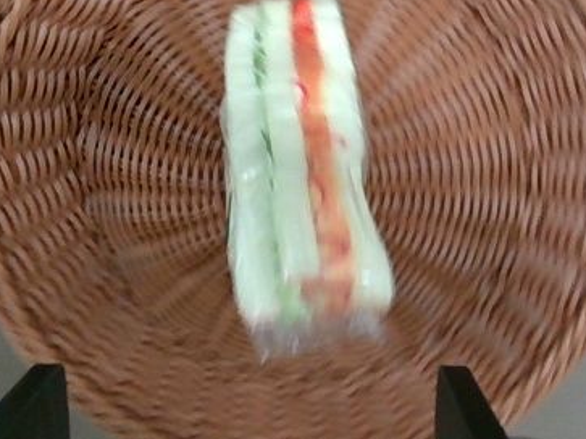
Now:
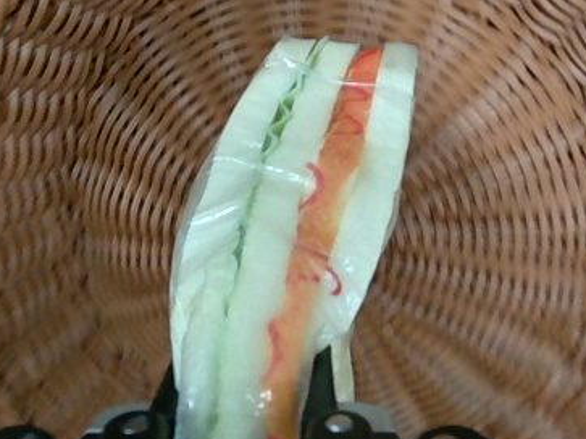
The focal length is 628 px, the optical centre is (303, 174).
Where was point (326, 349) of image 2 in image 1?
moved
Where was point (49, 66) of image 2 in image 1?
[36, 127]
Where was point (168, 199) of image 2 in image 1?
[169, 196]
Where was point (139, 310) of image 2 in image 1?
[182, 296]
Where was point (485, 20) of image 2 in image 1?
out of view
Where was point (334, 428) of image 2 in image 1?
on the gripper
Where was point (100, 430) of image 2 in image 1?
on the gripper
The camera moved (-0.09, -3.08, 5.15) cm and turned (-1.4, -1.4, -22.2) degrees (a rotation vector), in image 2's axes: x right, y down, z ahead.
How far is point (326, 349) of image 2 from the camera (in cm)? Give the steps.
Same point in image 1: it moved, so can't triangulate
Depth by eye ≈ 14.7 cm
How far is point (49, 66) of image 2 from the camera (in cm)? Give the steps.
Same point in image 1: (36, 127)
Lens distortion: small
With the camera's turn undone = (36, 127) rotated by (1.4, 1.4, 22.2) degrees = (93, 18)
Disparity in y = 18 − 66 = -48 px
Pixels from centre = 18 − 174 = -156 px
Depth = (focal length × move down − pixels from centre × move ahead) ÷ disparity = (628 × (-3.08) − (-156) × 5.15) ÷ (-48) = (-1934.24 − (-803.4)) ÷ (-48) = -1130.84 ÷ (-48) = 23.6 cm
